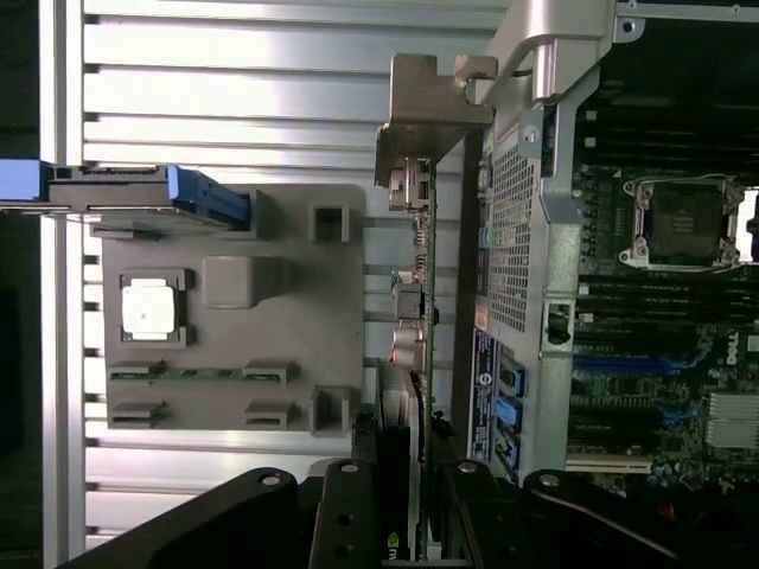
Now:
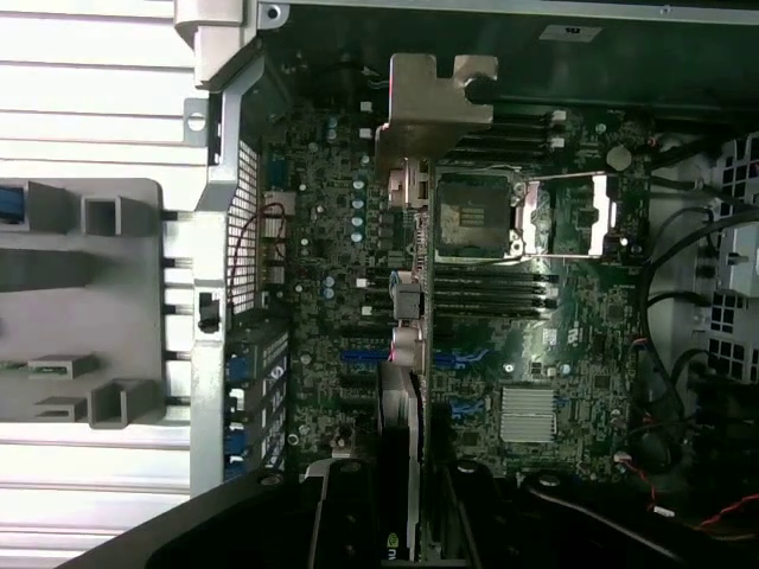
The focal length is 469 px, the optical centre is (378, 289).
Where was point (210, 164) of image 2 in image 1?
[541, 176]
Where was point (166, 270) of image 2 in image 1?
[366, 277]
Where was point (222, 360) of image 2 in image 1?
[568, 372]
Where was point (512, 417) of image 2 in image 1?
[720, 423]
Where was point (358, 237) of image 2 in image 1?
hidden
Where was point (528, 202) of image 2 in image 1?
[742, 210]
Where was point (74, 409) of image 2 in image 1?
[286, 417]
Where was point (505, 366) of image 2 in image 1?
[711, 372]
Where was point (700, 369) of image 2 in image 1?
out of view
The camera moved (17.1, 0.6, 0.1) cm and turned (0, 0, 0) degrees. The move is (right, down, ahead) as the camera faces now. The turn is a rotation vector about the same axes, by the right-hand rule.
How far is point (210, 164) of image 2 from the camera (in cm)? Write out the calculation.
Match in image 1: (541, 176)
Lens distortion: small
Corrected for the turn = (541, 176) rotated by (0, 0, 0) degrees = (541, 176)
Parallax in x = 541 − 210 = 331 px
Pixels from centre = 541 − 378 = 163 px
Depth = (focal length × move right − pixels from centre × move ahead) / parallax = (469 × 17.1 − 163 × 0.1) / 331 = (8019.9 − 16.3) / 331 = 8003.6 / 331 = 24.2 cm
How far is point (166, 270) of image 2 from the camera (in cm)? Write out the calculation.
Match in image 1: (366, 277)
Lens distortion: small
Corrected for the turn = (366, 277) rotated by (0, 0, 0) degrees = (366, 277)
Parallax in x = 366 − 166 = 200 px
Pixels from centre = 366 − 378 = -12 px
Depth = (focal length × move right − pixels from centre × move ahead) / parallax = (469 × 17.1 − (-12) × 0.1) / 200 = (8019.9 − (-1.2)) / 200 = 8021.1 / 200 = 40.1 cm
